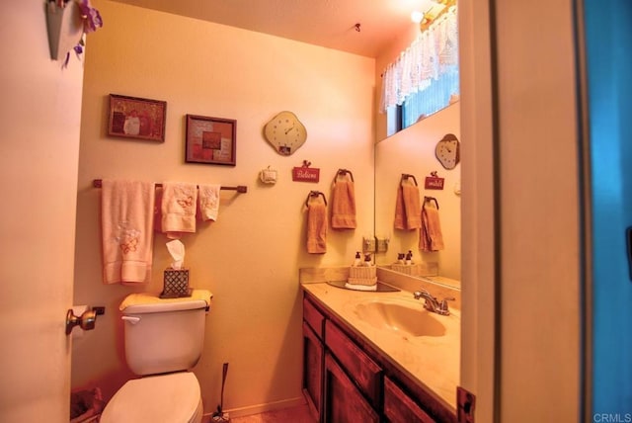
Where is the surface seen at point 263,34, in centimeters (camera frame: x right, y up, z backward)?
(-33, 112, -179)

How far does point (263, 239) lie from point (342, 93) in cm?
113

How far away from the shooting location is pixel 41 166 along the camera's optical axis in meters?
0.54

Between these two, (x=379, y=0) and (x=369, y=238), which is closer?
(x=379, y=0)

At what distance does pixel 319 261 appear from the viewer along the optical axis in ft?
6.13

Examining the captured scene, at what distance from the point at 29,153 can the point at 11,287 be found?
0.73ft

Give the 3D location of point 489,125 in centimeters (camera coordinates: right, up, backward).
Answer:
(25, 12, -40)

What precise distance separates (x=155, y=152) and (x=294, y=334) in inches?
54.0

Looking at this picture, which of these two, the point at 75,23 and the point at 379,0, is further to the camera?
the point at 379,0

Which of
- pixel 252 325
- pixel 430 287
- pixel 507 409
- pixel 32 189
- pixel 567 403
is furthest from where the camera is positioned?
pixel 252 325

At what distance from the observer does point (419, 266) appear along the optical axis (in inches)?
64.5

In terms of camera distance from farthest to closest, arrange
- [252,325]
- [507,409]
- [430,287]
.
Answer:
1. [252,325]
2. [430,287]
3. [507,409]

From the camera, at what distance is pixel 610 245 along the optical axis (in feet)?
1.01

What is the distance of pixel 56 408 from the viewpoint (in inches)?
26.4

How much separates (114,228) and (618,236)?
5.83 feet

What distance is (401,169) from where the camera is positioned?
1.76 meters

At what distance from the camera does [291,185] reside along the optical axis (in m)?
1.83

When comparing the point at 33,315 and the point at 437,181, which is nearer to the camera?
the point at 33,315

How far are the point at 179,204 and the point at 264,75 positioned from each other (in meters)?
0.96

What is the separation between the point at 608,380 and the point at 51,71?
3.28ft

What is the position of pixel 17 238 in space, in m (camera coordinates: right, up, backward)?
(-0.48, -0.04, -0.46)

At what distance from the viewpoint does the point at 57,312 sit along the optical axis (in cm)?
66

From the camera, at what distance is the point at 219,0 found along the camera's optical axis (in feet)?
5.03
